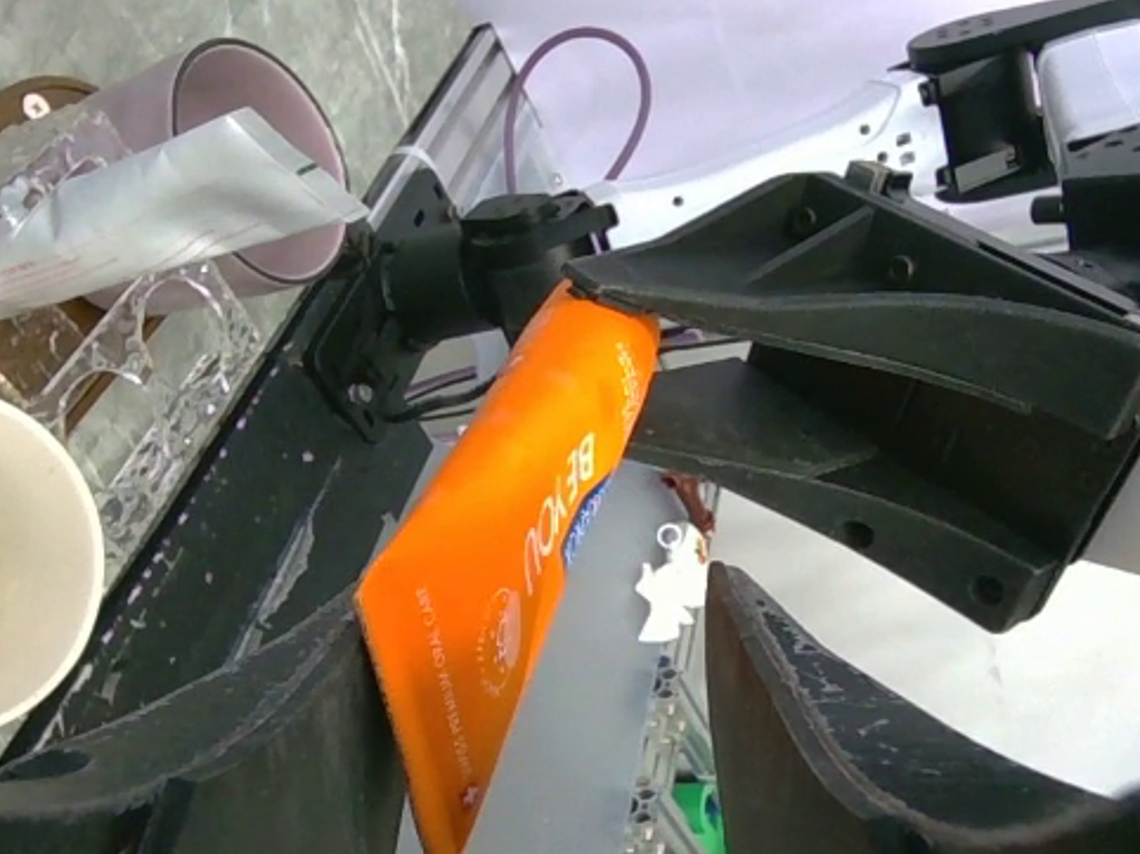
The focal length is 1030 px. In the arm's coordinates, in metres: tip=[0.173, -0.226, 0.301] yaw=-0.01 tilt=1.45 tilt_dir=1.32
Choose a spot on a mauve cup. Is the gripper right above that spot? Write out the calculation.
Mauve cup: at (216, 79)
Where the gripper would land: (556, 584)
Gap right in the picture ≈ 0.059 m (as if seen from straight overhead; perspective puts the point's pixel left of the landing spot)
Gap up in the picture ≈ 0.228 m
Picture right, in the arm's axes = (cos(yaw), sin(yaw)) = (cos(-0.01), sin(-0.01)) = (1.000, -0.010)
Picture up, in the arm's axes = (-sin(yaw), cos(yaw)) = (0.010, 1.000)
Move = gap right × picture right + gap up × picture up = 0.059 × (1.000, -0.010) + 0.228 × (0.010, 1.000) = (0.061, 0.227) m
New position = tip + move = (0.173, -0.226) + (0.061, 0.227) = (0.234, 0.001) m
Distance to move = √(0.061² + 0.227²) = 0.235 m
Lined up (within 0.02 m)? 0.235 ≥ 0.02, so no
